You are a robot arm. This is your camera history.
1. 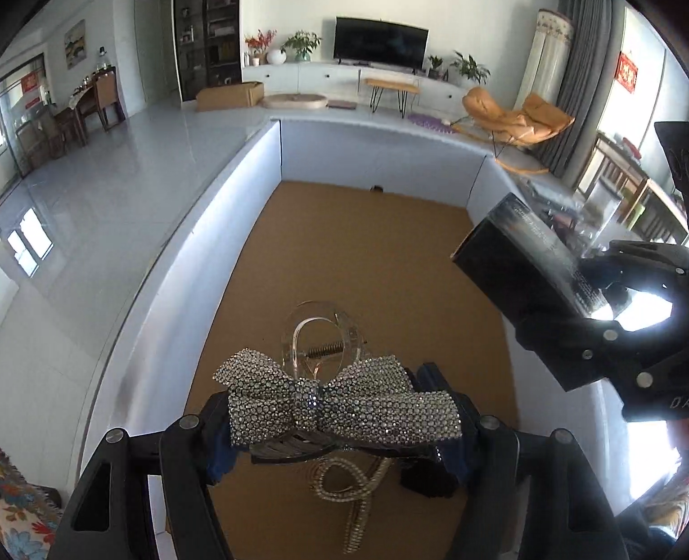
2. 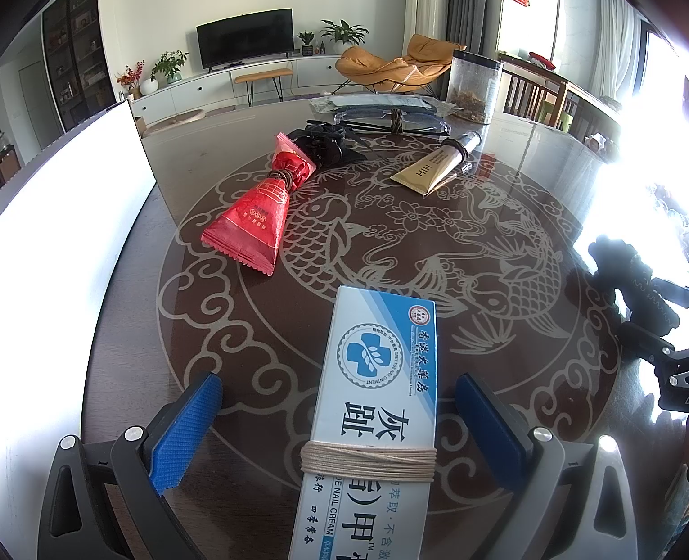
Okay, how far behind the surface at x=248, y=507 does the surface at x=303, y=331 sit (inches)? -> 2.0
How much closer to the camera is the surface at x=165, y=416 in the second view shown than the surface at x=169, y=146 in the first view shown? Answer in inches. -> 64.0
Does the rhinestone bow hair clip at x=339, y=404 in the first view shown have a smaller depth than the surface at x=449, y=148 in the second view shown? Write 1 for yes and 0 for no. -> 1
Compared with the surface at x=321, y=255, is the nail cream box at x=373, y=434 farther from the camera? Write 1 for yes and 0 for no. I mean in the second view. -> 0
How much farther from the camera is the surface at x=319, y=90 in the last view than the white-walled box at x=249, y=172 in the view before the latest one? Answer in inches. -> 76.3
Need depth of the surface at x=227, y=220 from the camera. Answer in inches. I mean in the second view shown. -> 5.5
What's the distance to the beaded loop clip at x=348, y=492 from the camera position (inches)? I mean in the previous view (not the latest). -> 5.7
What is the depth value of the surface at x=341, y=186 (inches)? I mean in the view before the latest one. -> 14.8
